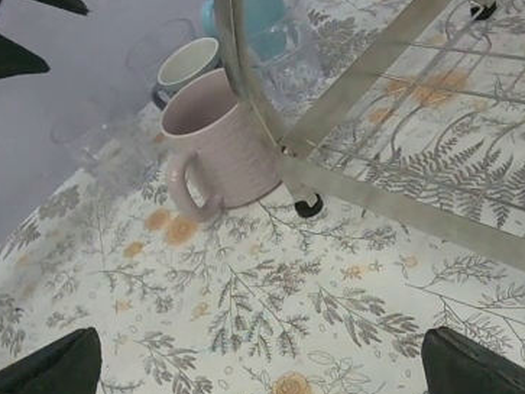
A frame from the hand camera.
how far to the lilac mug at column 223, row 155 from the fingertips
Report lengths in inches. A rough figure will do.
14
